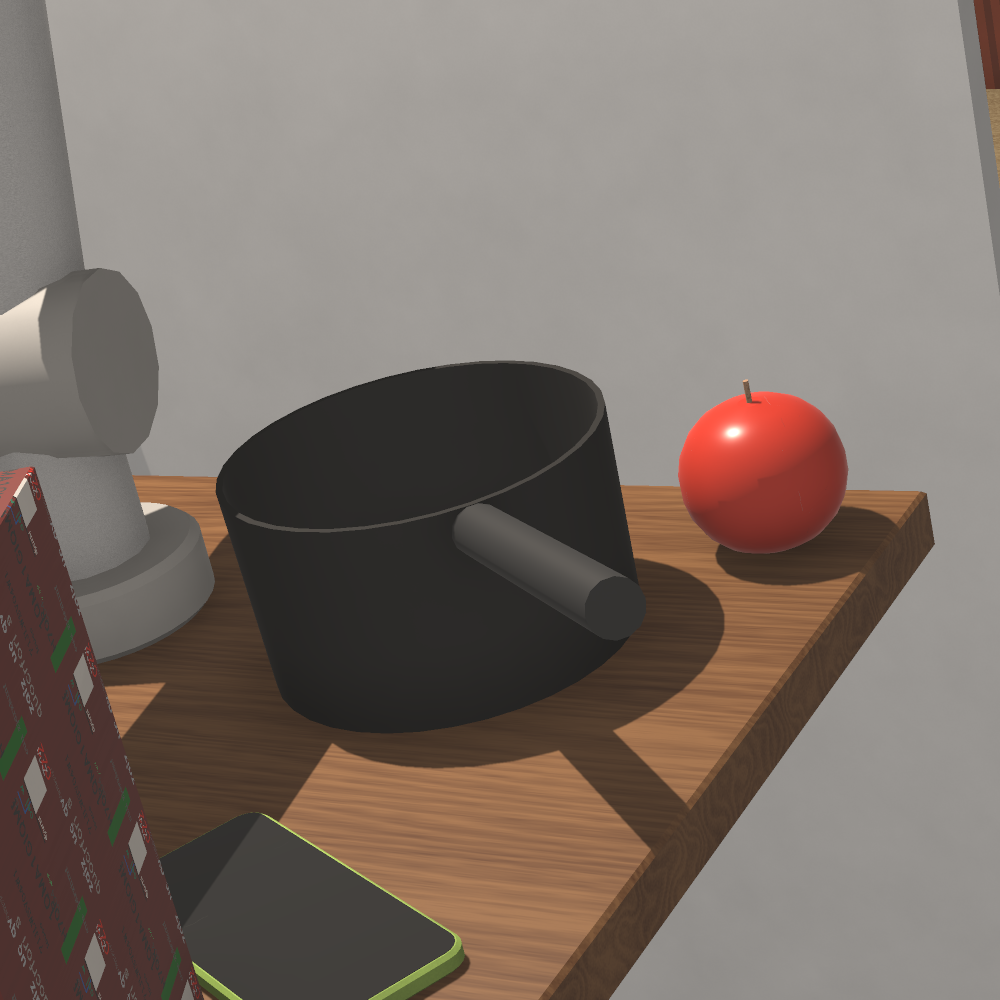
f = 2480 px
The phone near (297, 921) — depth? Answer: 89 centimeters
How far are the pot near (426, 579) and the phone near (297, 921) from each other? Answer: 16 centimeters
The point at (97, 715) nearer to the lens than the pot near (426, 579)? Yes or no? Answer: yes
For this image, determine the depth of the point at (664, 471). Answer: 131 centimeters
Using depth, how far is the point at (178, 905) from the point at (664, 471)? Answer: 47 centimeters
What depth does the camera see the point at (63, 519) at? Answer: 114 centimeters
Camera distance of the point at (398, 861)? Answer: 93 centimeters
